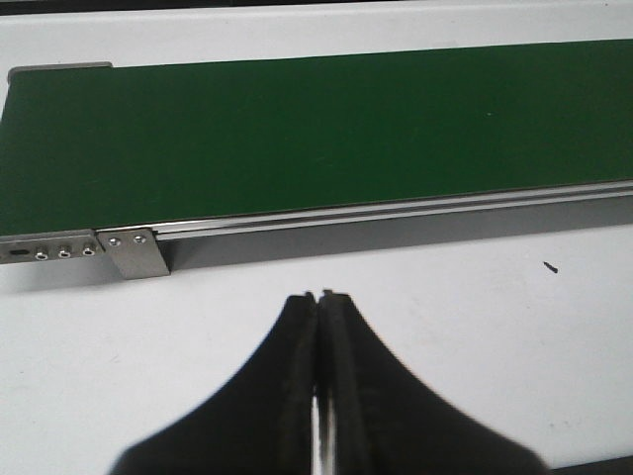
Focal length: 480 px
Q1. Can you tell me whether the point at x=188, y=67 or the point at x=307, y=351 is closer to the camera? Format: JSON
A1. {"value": "point at x=307, y=351"}

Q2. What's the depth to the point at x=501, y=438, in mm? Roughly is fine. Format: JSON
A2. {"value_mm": 63}

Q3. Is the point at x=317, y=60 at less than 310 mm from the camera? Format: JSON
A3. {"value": false}

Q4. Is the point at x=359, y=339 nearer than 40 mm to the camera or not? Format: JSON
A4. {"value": false}

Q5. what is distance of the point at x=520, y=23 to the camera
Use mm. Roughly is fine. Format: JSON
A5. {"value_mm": 552}

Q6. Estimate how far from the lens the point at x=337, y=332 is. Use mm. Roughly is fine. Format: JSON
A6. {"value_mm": 98}

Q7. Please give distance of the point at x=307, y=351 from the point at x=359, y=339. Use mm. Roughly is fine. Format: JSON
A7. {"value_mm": 10}

